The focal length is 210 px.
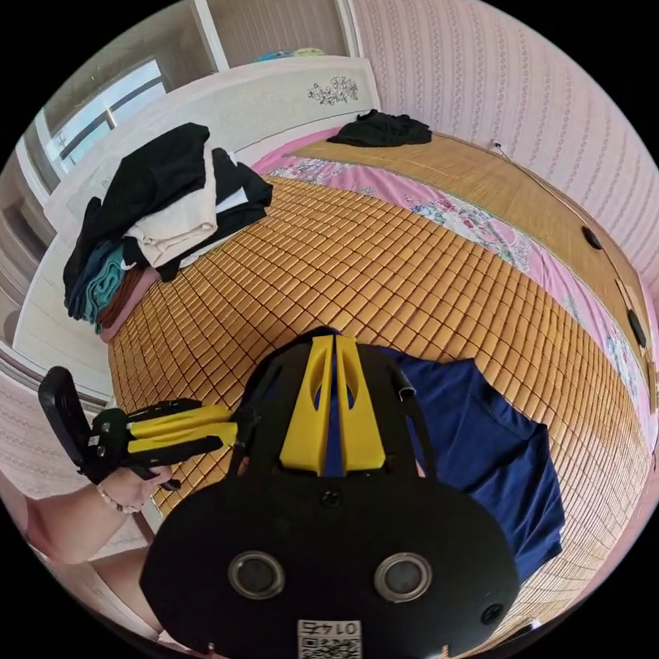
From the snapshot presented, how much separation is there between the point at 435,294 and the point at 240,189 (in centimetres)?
45.3

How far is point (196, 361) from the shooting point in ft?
1.07

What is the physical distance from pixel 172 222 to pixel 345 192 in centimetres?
43.4

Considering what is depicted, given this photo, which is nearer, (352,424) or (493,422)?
(352,424)

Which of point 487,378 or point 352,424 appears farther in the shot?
point 487,378

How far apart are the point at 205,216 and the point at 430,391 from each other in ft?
1.58

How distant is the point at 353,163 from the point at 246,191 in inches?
16.95

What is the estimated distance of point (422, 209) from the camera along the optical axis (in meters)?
0.44

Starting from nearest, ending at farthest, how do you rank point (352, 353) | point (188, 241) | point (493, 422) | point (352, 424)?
point (352, 424)
point (352, 353)
point (493, 422)
point (188, 241)

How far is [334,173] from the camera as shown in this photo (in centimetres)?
56.0

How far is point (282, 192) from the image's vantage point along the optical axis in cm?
54.6

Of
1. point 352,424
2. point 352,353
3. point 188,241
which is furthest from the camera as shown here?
point 188,241

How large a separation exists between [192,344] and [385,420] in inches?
15.50

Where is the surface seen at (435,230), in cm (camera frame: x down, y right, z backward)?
(-22.6, 23.9, -40.2)

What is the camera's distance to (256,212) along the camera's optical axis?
1.418 ft

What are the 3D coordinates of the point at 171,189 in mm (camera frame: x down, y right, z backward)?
(-264, -294, -265)

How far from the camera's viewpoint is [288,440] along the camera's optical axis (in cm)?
6.3

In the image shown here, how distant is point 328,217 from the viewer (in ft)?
1.48

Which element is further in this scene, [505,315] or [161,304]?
[161,304]

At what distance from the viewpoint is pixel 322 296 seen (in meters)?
0.35

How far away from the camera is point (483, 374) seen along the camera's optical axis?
26.0 centimetres

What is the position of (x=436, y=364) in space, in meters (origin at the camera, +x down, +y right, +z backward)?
(0.049, 0.155, -0.271)
